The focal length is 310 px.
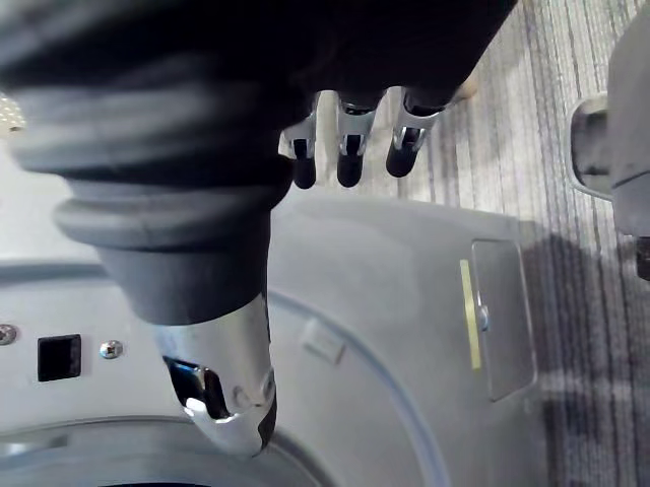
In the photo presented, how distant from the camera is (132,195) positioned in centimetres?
4.9

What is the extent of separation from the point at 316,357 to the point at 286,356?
0.070 ft

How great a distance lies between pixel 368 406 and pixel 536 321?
265mm

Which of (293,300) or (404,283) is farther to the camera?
(404,283)

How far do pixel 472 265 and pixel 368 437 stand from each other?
0.21 meters

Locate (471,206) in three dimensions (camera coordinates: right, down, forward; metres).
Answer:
(0.213, -0.066, 0.419)

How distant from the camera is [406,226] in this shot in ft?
0.89

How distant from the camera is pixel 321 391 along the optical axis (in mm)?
193

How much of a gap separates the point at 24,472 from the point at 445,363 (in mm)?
274

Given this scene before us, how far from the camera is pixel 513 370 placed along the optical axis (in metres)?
0.34

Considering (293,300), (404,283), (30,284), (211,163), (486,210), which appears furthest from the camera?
(486,210)

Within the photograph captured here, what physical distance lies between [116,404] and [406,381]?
19.1 cm

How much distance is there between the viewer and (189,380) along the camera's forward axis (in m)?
0.07

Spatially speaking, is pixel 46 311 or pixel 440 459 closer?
pixel 46 311

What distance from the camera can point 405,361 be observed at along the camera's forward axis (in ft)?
0.79

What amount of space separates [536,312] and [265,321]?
15.47 inches

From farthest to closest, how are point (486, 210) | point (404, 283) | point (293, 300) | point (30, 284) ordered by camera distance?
1. point (486, 210)
2. point (404, 283)
3. point (293, 300)
4. point (30, 284)

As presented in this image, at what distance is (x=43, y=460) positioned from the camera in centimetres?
11.8

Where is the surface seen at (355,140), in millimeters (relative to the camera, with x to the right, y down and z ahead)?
(20, -57, 152)

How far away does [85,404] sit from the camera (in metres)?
0.13

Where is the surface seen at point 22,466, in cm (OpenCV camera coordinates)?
(-11.4, 8.2, 11.4)

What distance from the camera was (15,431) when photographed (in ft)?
0.38

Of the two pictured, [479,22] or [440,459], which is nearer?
[479,22]
